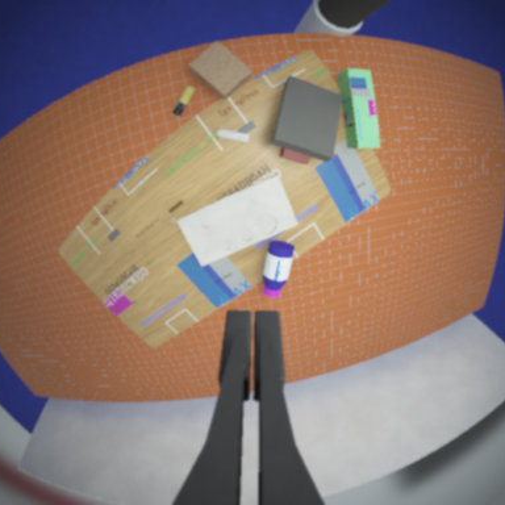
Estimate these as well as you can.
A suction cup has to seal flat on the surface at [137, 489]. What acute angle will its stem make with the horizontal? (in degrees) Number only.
0
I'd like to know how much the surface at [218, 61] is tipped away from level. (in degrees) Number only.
0
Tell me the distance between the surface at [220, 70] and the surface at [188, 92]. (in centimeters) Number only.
5.9
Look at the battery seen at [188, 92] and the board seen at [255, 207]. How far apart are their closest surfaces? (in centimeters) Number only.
14.6
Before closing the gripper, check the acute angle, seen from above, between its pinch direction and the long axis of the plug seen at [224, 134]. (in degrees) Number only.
11
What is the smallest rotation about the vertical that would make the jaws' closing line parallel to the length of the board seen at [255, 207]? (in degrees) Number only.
24
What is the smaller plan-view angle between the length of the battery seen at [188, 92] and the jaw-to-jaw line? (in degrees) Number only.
62
